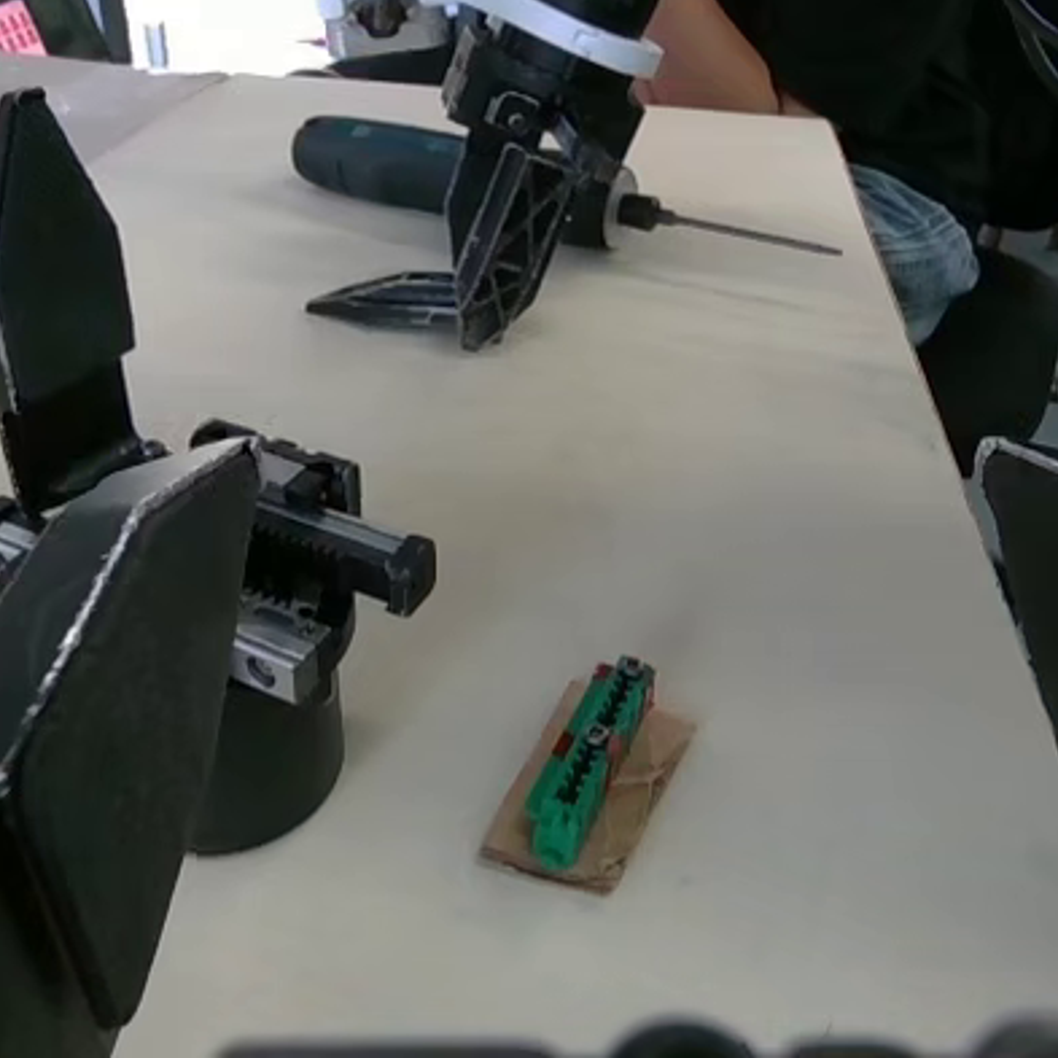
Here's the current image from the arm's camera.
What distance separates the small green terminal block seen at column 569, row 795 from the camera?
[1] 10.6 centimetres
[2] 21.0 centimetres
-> [2] 21.0 centimetres
